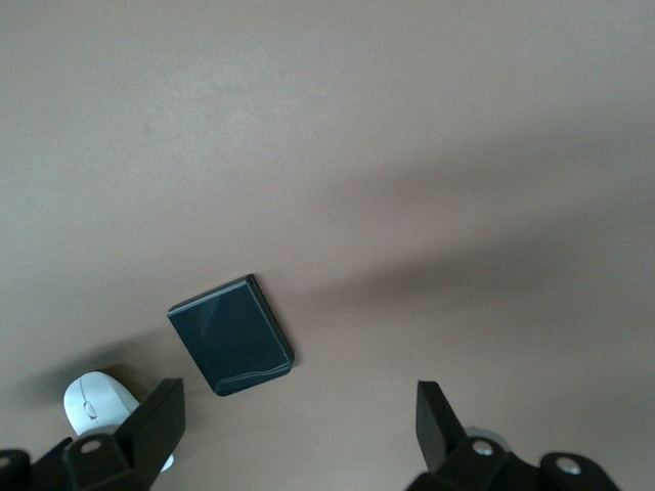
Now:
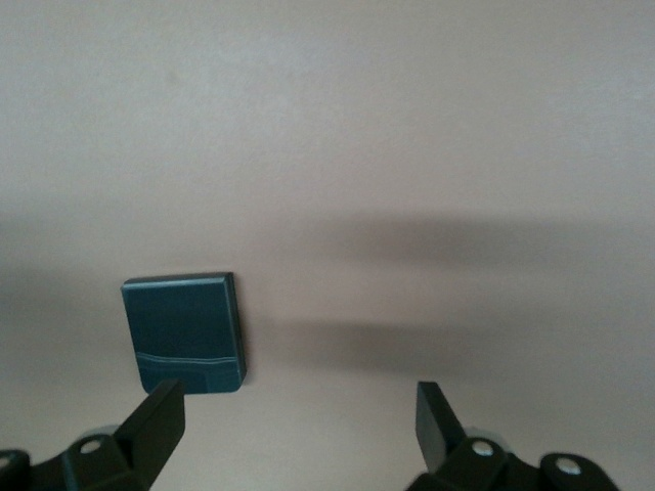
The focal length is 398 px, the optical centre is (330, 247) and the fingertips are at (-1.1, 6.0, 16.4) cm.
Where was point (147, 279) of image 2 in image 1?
[186, 302]
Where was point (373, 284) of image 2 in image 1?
[386, 236]
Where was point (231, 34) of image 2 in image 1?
[179, 74]
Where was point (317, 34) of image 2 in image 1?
[248, 46]
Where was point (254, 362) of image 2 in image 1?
[297, 342]
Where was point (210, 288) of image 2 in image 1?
[237, 293]
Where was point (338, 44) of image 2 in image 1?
[269, 48]
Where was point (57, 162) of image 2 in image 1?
[84, 230]
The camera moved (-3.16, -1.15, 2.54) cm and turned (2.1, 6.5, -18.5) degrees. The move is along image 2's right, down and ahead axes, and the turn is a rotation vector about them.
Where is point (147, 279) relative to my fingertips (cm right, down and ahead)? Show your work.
In image 1: (186, 302)
Lens distortion: small
Corrected for the turn = (186, 302) rotated by (-2.1, -6.5, 18.5) degrees = (119, 261)
Parallax in x = 119 - 147 = -28 px
Pixels from centre = 119 - 330 = -211 px
Depth = (focal length × move right - pixels from centre × move ahead) / parallax = (398 × (-3.16) - (-211) × 2.54) / (-28) = (-1257.68 - (-535.94)) / (-28) = -721.74 / (-28) = 25.8 cm
Right of the camera = (x - centre x) × depth / focal length = (147 - 330) × 25.8 / 398 = -11.9 cm
Down from the camera = (y - centre y) × depth / focal length = (279 - 247) × 25.8 / 398 = 2.1 cm
Offset = (right, down, depth) - fingertips = (-11.9, 2.1, 25.8) - (-1.1, 6.0, 16.4) = (-10.8, -3.9, 9.4) cm
Would the fingertips close on that exact spot? no
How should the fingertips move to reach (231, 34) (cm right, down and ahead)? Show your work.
In image 1: (179, 74)
Lens distortion: small
Corrected for the turn = (179, 74) rotated by (-2.1, -6.5, 18.5) degrees = (192, 37)
Parallax in x = 192 - 231 = -39 px
Pixels from centre = 192 - 330 = -138 px
Depth = (focal length × move right - pixels from centre × move ahead) / parallax = (398 × (-3.16) - (-138) × 2.54) / (-39) = (-1257.68 - (-350.52)) / (-39) = -907.16 / (-39) = 23.3 cm
Right of the camera = (x - centre x) × depth / focal length = (231 - 330) × 23.3 / 398 = -5.8 cm
Down from the camera = (y - centre y) × depth / focal length = (34 - 247) × 23.3 / 398 = -12.5 cm
Offset = (right, down, depth) - fingertips = (-5.8, -12.5, 23.3) - (-1.1, 6.0, 16.4) = (-4.7, -18.5, 6.9) cm
Would the fingertips close on that exact spot? no
